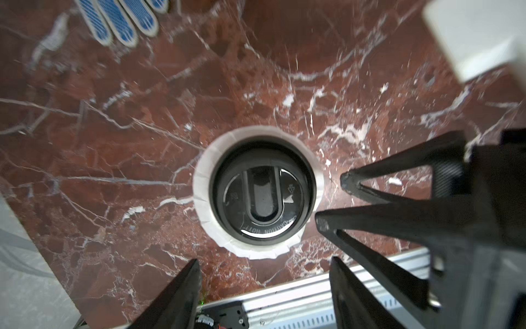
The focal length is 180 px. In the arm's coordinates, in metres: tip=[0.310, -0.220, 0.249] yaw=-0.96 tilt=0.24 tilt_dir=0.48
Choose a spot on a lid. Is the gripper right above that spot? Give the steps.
Lid: pixel (260, 196)
Spot straight below the gripper: (260, 218)
Gap right in the picture ~ 0.000 m
Gap up in the picture ~ 0.017 m
Picture right, in the arm's axes = (cos(yaw), sin(yaw)) = (cos(-0.96), sin(-0.96)) = (0.574, -0.819)
Picture up, in the arm's axes = (-sin(yaw), cos(yaw)) = (0.819, 0.574)
Move = gap right * picture right + gap up * picture up = 0.000 * (0.574, -0.819) + 0.017 * (0.819, 0.574) = (0.014, 0.010) m
New position = tip + move = (0.310, -0.220) + (0.014, 0.010) = (0.324, -0.210) m
Distance to move = sqrt(0.014**2 + 0.010**2) = 0.017 m
Lined up (within 0.02 m)? 0.017 < 0.02, so yes
